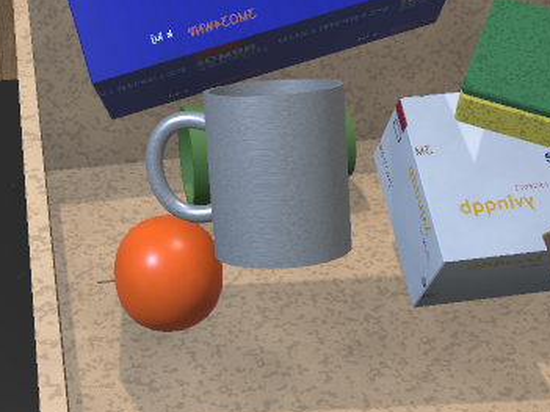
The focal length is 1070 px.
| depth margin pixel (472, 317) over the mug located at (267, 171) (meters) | 0.090 |
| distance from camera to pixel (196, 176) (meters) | 0.686 |
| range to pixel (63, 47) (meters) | 0.718 |
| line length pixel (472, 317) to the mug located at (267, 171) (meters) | 0.170 |
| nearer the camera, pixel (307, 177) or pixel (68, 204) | pixel (307, 177) |
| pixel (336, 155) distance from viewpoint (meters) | 0.557 |
